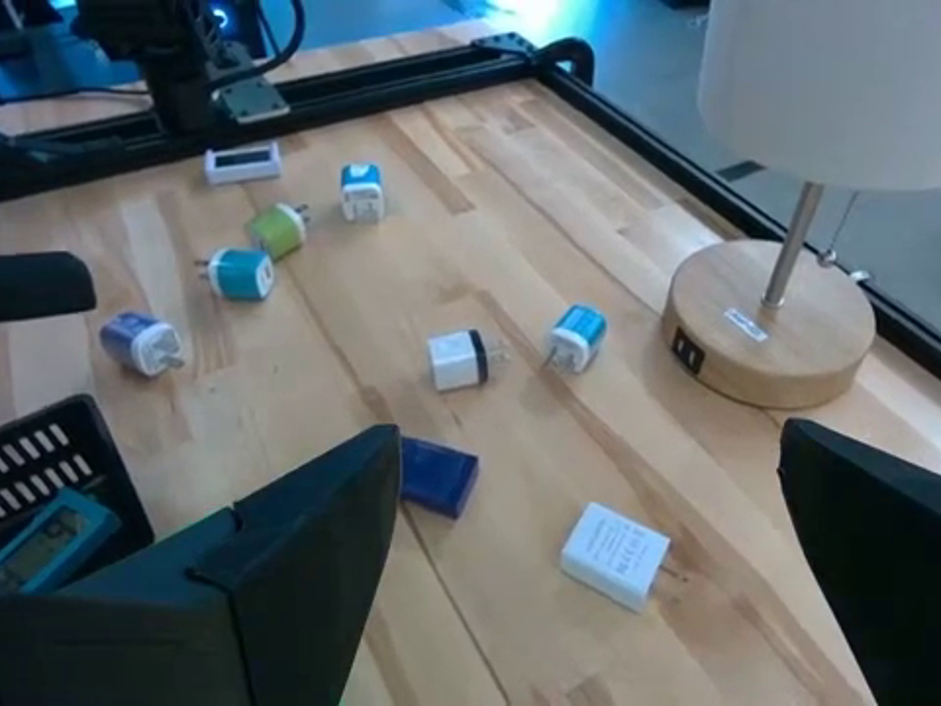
To slide the dark blue block at pixel <436, 477> until it touches the white block at pixel <612, 555>, which way, left or right, must the dark blue block at pixel <436, 477> be pushed as seen in the image?
Answer:
right
Suppose a straight sweep across the picture passes the white block at pixel <612, 555> and then the dark blue block at pixel <436, 477>. Does it end on the left or right side?
Answer:
left
